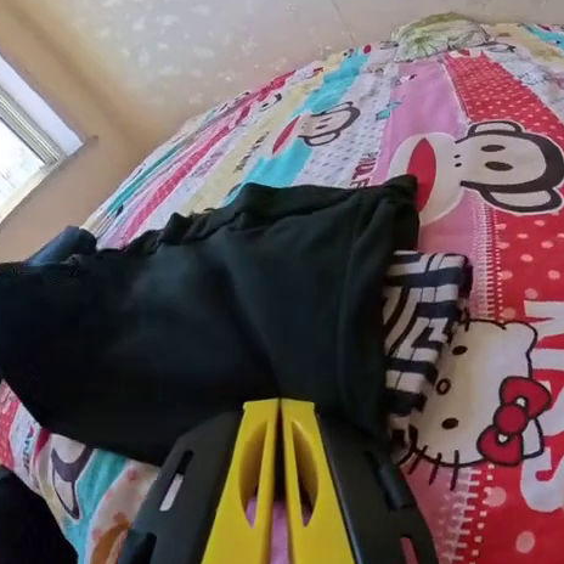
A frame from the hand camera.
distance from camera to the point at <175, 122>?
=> approx. 165.5 cm
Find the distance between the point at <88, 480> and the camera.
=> approx. 18.7 cm
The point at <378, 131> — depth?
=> approx. 43.4 cm
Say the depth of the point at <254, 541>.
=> approx. 5.6 cm
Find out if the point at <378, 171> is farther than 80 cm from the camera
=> no
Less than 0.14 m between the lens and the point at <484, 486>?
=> yes
